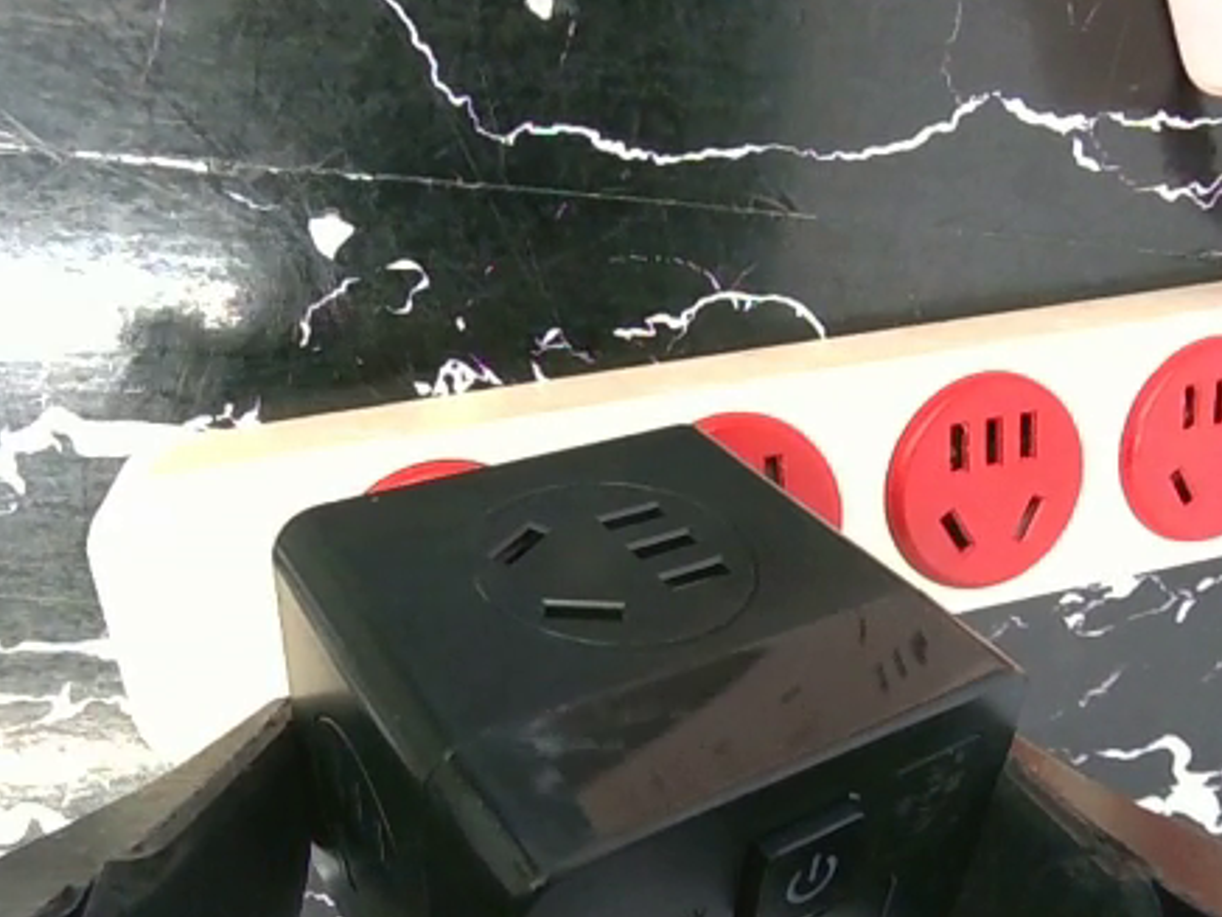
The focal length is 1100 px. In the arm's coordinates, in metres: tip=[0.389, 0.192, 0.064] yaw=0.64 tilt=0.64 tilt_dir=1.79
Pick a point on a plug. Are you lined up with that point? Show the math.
Plug: pixel (660, 758)
Going straight down, the gripper lands at: (622, 724)
Error right in the picture ~ -0.011 m (measured parallel to the ground, though from here the point appears right of the landing spot)
Error up in the picture ~ 0.021 m (measured parallel to the ground, though from here the point appears below the landing spot)
Picture right, in the arm's axes = (cos(yaw), sin(yaw)) = (cos(0.64), sin(0.64)) = (0.802, 0.597)
Picture up, in the arm's axes = (-sin(yaw), cos(yaw)) = (-0.597, 0.802)
Move = error right * picture right + error up * picture up = -0.011 * (0.802, 0.597) + 0.021 * (-0.597, 0.802) = (-0.021, 0.010) m
Target = tip + move = (0.389, 0.192) + (-0.021, 0.010) = (0.368, 0.202) m
Length of the move = sqrt((-0.021)**2 + 0.010**2) = 0.023 m
Lined up (within 0.02 m)? 0.023 >= 0.02, so no
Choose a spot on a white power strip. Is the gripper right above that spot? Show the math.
White power strip: pixel (186, 528)
Going straight down, the gripper lands at: (622, 724)
Error right in the picture ~ -0.054 m
Error up in the picture ~ 0.026 m
Picture right, in the arm's axes = (cos(yaw), sin(yaw)) = (cos(0.64), sin(0.64)) = (0.802, 0.597)
Picture up, in the arm's axes = (-sin(yaw), cos(yaw)) = (-0.597, 0.802)
Move = error right * picture right + error up * picture up = -0.054 * (0.802, 0.597) + 0.026 * (-0.597, 0.802) = (-0.059, -0.011) m
Target = tip + move = (0.389, 0.192) + (-0.059, -0.011) = (0.330, 0.181) m
Length of the move = sqrt((-0.059)**2 + (-0.011)**2) = 0.060 m
Lined up (within 0.02 m)? 0.060 >= 0.02, so no
